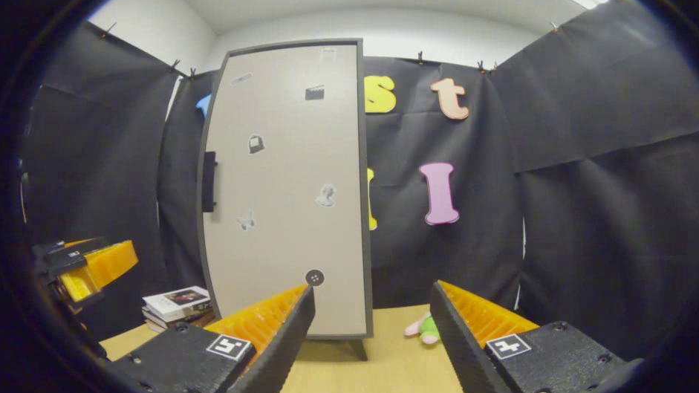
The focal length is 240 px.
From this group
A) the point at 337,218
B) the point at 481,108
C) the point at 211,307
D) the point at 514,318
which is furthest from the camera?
the point at 481,108

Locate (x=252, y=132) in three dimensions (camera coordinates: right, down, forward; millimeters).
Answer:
(-226, -166, 503)

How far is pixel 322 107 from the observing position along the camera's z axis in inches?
19.85

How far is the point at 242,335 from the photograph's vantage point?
8.3 centimetres

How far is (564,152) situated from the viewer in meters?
0.646

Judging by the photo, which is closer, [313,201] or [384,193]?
[313,201]

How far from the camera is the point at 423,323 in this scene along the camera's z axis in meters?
0.678

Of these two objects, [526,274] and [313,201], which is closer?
[313,201]

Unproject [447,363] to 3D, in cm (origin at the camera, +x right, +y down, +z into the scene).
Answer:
(27.7, 57.0, 49.6)

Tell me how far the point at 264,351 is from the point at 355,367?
698 mm

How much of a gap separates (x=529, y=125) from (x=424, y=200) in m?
0.656

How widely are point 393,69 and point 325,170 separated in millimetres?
965

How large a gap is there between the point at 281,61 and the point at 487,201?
1059 millimetres

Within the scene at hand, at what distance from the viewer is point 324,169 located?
0.496 meters

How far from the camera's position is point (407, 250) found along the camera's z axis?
3.499 feet

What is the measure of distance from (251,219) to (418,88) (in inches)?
42.15

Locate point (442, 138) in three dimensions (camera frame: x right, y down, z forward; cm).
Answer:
(44.2, -31.7, 105.0)

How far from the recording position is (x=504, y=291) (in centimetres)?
97.5

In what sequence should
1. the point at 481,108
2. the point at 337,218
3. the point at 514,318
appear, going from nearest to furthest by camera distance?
the point at 514,318
the point at 337,218
the point at 481,108

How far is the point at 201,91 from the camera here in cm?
119.7

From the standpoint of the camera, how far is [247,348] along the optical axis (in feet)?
0.222

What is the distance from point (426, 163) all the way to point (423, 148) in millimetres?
81

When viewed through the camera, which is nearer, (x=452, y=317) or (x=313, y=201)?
(x=452, y=317)
